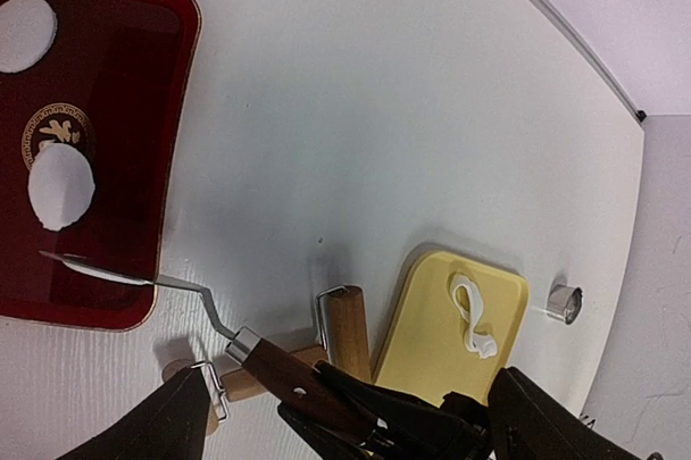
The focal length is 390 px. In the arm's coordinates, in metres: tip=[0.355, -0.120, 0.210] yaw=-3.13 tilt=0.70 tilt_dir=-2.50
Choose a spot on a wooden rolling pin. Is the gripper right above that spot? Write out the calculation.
Wooden rolling pin: pixel (349, 329)
Spot straight below the gripper: (195, 250)
Gap right in the image ≈ 0.114 m
Gap up in the image ≈ -0.074 m
Image right, in the arm's axes = (cos(yaw), sin(yaw)) = (cos(-3.13), sin(-3.13)) = (-1.000, -0.012)
Image up, in the arm's axes = (-sin(yaw), cos(yaw)) = (0.012, -1.000)
Move = gap right × image right + gap up × image up = 0.114 × (-1.000, -0.012) + (-0.074) × (0.012, -1.000) = (-0.115, 0.073) m
Goal = tip + move = (0.355, -0.120) + (-0.115, 0.073) = (0.240, -0.047) m
Length of the move = √((-0.115)² + 0.073²) = 0.136 m
Lined up (within 0.02 m)? 0.136 ≥ 0.02, so no
